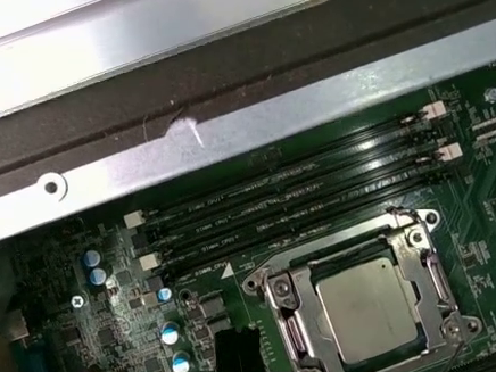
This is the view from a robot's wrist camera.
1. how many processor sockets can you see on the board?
There is one processor socket in view.
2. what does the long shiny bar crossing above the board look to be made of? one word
Metal
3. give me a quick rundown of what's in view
It's a close-up of a green circuit board with processor hardware at the lower right and long black memory slots above it. A silvery bar runs diagonally across the top, and small components with blue-and-white tops sit at the lower left.
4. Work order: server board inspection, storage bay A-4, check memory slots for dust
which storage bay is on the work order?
The work order lists storage bay A-4.
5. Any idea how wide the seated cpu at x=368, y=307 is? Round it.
Approx. 4 cm.
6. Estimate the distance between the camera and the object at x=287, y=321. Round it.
Approx. 21 cm.
